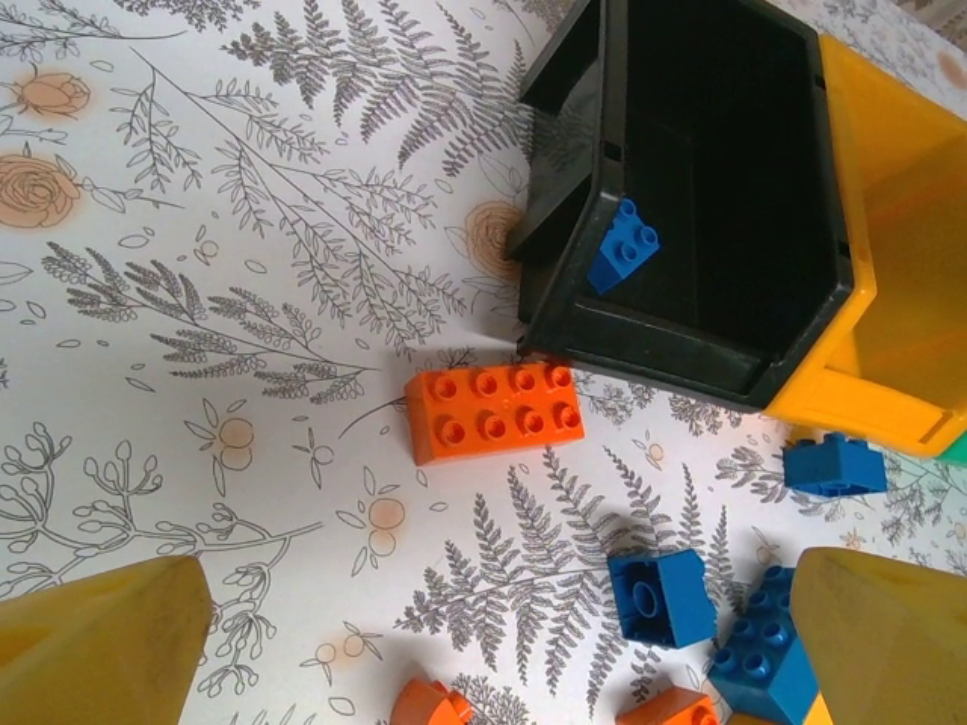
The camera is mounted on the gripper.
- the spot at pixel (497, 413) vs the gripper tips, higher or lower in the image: Higher.
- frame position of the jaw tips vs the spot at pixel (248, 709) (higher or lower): Higher.
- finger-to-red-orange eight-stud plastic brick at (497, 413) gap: 0.123 m.
